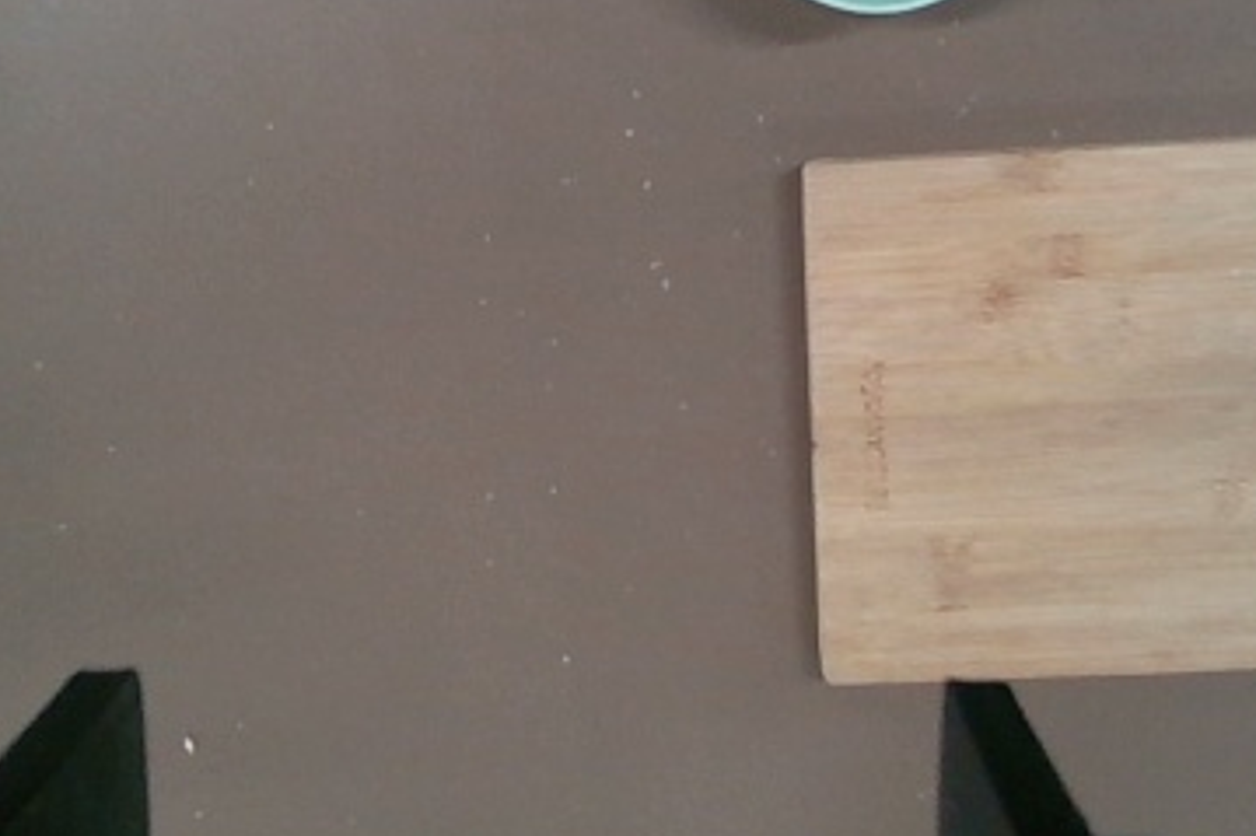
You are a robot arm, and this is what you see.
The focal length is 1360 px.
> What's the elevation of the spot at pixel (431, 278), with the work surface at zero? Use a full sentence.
Relative to the work surface, the height of the spot at pixel (431, 278) is 0.0 centimetres.
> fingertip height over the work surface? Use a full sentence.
To bring its tips level with the work surface, the hand must descend 43.5 centimetres.
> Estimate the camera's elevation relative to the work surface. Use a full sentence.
The camera is 58.6 centimetres above the work surface.
